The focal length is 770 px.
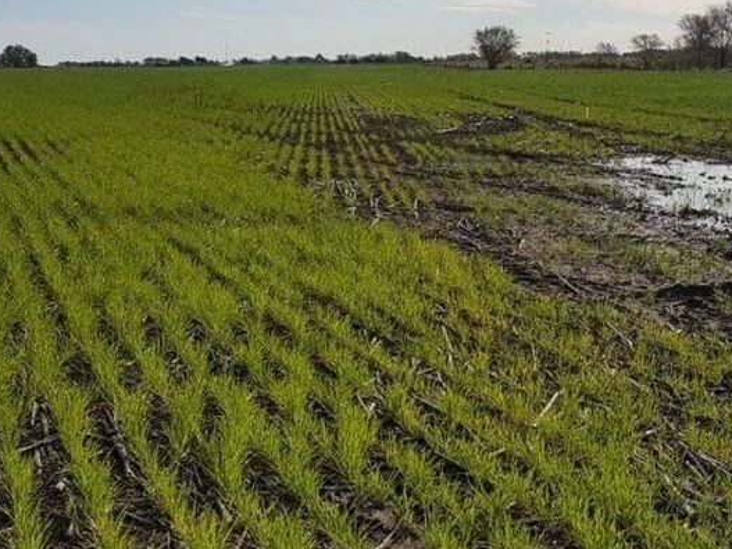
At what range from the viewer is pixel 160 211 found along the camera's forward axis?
40.6 ft

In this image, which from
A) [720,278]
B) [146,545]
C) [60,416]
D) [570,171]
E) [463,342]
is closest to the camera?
[146,545]

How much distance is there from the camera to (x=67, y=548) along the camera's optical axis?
407 centimetres

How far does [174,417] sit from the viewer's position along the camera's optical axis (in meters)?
5.40

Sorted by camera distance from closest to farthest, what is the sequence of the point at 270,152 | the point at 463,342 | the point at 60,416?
the point at 60,416, the point at 463,342, the point at 270,152

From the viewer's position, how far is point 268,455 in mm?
4861

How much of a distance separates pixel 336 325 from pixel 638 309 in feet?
9.88

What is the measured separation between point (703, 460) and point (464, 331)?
2.81m

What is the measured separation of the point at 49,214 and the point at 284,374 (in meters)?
7.23

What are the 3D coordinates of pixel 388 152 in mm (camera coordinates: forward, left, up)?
(20690, -628, 3277)

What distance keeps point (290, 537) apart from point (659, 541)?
183 cm

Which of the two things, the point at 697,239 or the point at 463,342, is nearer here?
the point at 463,342

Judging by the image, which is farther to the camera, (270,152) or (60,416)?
(270,152)

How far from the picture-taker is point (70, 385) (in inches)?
235

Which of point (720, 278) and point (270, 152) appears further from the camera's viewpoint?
point (270, 152)

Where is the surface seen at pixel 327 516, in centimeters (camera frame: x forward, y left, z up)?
(415, 20, -128)

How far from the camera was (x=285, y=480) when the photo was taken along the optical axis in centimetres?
455

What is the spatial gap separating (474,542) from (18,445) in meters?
2.98

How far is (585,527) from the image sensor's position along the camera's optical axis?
3.83 metres

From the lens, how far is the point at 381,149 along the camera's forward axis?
69.9 feet

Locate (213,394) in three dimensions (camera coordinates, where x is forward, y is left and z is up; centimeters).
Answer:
(582, 110, -87)

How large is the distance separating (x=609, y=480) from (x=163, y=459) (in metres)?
2.70

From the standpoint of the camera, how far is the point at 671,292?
7966mm
